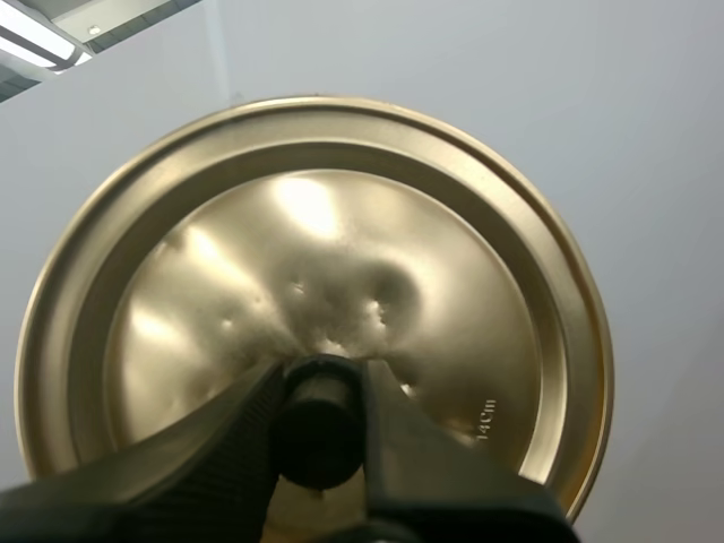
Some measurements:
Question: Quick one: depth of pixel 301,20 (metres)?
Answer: 0.365 m

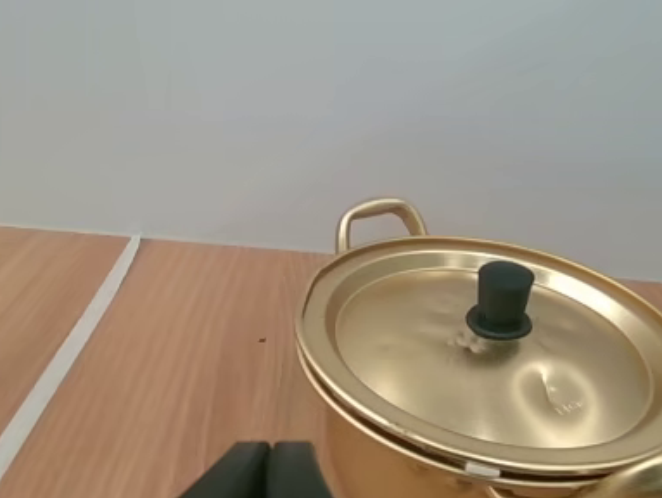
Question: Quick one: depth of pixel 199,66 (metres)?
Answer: 0.440 m

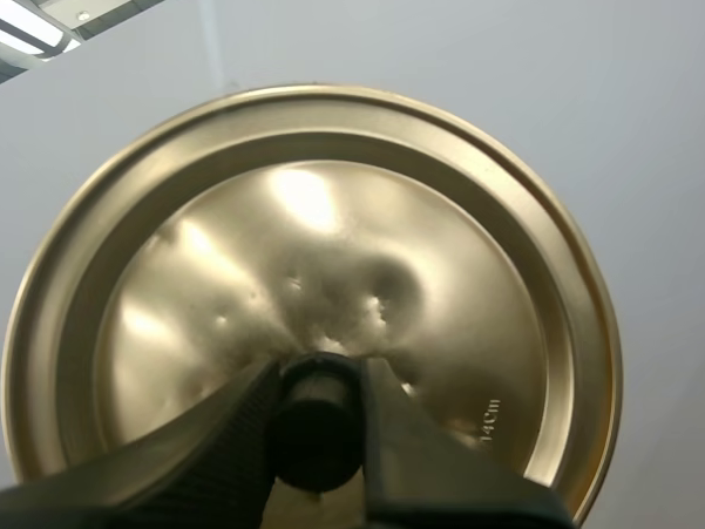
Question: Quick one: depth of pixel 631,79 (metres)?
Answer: 0.364 m

